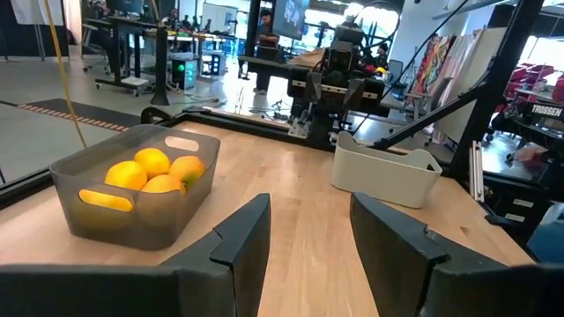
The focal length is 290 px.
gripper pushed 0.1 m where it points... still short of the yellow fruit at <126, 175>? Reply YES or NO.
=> YES
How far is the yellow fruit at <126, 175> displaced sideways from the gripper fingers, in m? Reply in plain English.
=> Lining my fingers up with the yellow fruit at <126, 175> takes a sideways move of 0.211 m to the left.
